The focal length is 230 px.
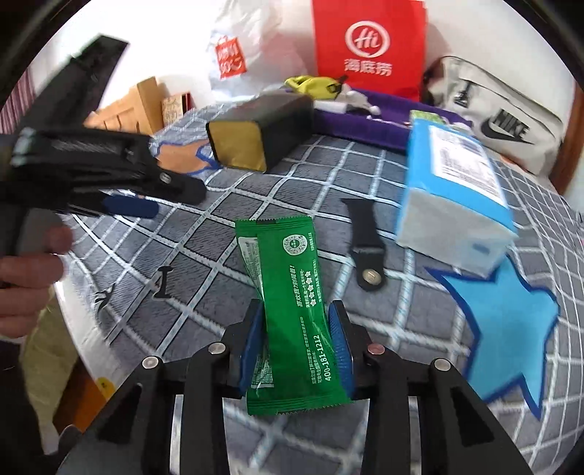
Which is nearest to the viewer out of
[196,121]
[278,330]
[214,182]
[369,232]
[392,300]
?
[278,330]

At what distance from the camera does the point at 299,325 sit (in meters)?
0.111

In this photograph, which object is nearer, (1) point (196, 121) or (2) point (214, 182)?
(2) point (214, 182)

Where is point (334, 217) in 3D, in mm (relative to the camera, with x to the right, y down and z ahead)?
(31, -26, 182)

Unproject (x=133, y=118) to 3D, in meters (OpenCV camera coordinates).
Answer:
(-0.766, -0.611, 0.714)

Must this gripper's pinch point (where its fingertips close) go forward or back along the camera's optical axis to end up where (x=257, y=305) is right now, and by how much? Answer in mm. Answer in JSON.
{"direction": "back", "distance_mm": 20}

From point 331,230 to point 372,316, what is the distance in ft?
0.245

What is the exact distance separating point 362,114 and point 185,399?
1.391ft

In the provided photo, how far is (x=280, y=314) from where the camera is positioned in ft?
0.374

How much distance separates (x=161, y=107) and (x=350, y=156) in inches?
36.34

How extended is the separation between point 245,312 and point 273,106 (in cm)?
21.0

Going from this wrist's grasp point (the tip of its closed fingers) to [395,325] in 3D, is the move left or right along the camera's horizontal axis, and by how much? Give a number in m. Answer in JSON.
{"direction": "right", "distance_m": 0.059}

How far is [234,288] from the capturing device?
146 millimetres

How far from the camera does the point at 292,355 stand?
10.3 cm

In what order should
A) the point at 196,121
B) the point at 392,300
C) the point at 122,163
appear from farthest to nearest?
the point at 196,121, the point at 392,300, the point at 122,163

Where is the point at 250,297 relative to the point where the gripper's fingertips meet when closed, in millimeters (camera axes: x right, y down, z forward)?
(-31, -5, 13)

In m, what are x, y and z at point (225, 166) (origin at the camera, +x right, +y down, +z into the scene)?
(-0.085, -0.099, 0.248)

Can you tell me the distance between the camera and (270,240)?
137 mm

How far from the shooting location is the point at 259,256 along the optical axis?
0.433ft

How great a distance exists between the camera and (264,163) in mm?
221

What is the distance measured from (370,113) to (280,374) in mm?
399

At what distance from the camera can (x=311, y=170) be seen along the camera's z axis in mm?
227

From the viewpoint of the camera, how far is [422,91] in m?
0.326

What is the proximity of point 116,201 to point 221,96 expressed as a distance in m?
0.460

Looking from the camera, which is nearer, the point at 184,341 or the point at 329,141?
the point at 184,341

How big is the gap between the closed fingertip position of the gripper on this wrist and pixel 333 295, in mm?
25
